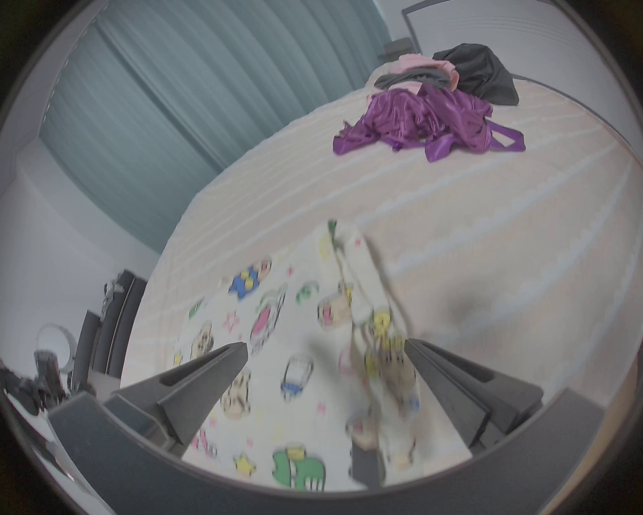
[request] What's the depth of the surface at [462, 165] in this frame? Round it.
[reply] 17 centimetres.
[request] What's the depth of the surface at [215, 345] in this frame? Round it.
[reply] 17 centimetres.
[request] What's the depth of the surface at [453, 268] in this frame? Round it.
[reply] 13 centimetres.
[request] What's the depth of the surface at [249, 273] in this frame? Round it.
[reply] 19 centimetres.
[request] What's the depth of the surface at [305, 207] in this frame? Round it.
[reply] 27 centimetres.
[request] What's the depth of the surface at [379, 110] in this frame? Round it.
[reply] 24 centimetres.
